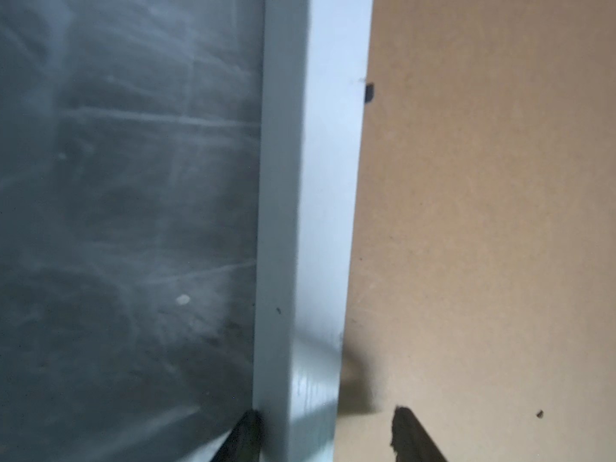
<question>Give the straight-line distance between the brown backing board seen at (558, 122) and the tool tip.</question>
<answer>14.4 centimetres.</answer>
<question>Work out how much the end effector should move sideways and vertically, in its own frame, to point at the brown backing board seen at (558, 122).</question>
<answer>9.6 centimetres to the right; 8.2 centimetres up.</answer>
